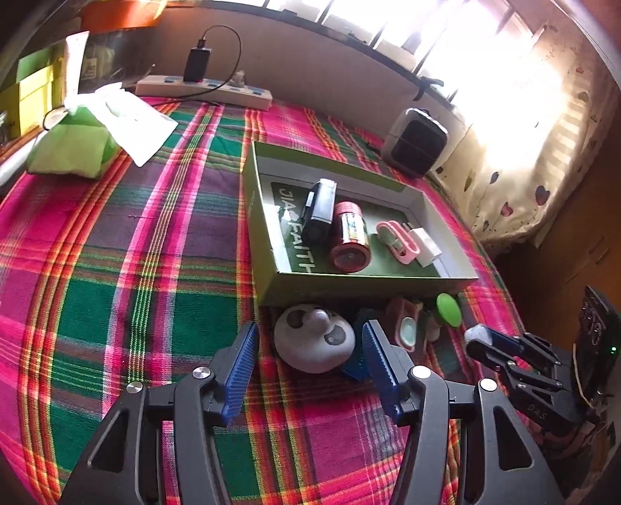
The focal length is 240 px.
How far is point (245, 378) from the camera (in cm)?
8.8
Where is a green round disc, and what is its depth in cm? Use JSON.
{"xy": [449, 311], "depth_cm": 17.3}
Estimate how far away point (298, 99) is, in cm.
48.9
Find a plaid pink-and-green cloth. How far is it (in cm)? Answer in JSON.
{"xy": [126, 274], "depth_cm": 11.4}
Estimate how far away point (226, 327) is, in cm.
12.5
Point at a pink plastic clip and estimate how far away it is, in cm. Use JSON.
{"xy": [391, 232], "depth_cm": 23.0}
